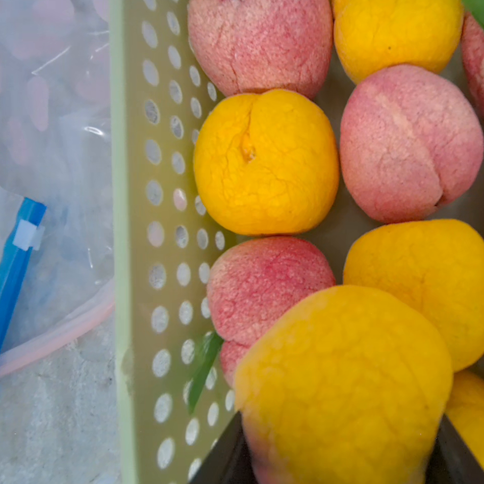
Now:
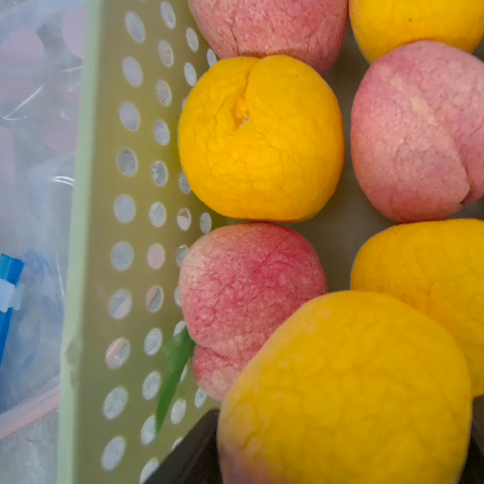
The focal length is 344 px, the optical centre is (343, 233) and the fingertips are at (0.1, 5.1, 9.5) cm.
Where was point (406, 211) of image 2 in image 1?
[388, 211]
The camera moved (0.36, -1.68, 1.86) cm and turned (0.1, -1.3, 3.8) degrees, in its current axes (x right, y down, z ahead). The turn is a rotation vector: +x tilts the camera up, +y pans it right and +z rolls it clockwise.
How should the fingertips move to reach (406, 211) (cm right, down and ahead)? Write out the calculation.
Match in image 1: (388, 211)
Lens distortion: small, but non-square pixels can throw off triangulation
Depth by eye ≈ 12.7 cm
Right of the camera = (x - centre x) · depth / focal length = (406 - 343) · 12.7 / 344 = 2.3 cm
Down from the camera = (y - centre y) · depth / focal length = (211 - 233) · 12.7 / 344 = -0.8 cm
Offset = (right, down, depth) - fingertips = (2.3, -0.8, 12.7) - (0.1, 5.1, 9.5) = (2.2, -5.9, 3.2) cm
Is that point where the fingertips would close? no
